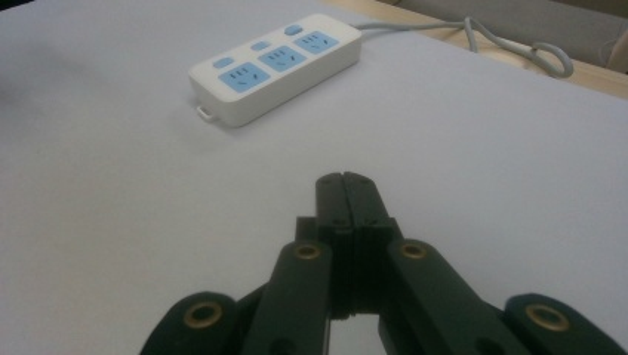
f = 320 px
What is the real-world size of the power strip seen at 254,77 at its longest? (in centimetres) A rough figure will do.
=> 17 centimetres end to end.
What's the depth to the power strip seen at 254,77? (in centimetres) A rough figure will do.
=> Estimated at 28 centimetres.
